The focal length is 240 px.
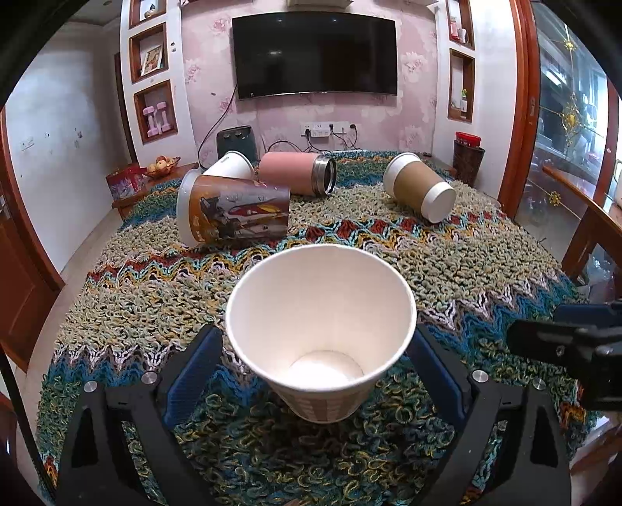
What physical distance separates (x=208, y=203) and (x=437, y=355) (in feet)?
0.731

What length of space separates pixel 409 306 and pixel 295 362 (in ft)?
0.307

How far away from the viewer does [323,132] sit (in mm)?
1463

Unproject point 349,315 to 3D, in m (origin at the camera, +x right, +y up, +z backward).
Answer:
(0.021, -0.030, -0.129)

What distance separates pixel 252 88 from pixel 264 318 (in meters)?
1.557

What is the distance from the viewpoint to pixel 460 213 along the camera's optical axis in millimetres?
292

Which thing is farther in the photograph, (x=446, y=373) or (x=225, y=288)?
(x=225, y=288)

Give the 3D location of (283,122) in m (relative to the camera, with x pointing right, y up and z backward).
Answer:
(-0.189, 0.911, -1.391)

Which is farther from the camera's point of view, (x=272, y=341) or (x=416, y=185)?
(x=416, y=185)

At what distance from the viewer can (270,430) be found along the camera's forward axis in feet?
0.379

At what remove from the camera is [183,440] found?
10.3cm

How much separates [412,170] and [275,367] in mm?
266

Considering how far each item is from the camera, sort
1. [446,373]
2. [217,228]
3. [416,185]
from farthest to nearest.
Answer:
[416,185] → [217,228] → [446,373]

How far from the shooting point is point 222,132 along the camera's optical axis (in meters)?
1.174

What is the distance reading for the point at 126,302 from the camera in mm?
194

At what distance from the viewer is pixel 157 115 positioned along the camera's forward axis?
1.111 meters

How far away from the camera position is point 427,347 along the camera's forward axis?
8.8cm

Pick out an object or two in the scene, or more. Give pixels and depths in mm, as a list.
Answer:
- pink steel tumbler (297, 173): 309 mm
- white cup (229, 166): 317 mm
- brown-sleeved paper cup (420, 187): 255 mm
- checkered paper cup (321, 323): 138 mm
- printed brown cup (233, 212): 222 mm
- knitted cloth (467, 265): 213 mm
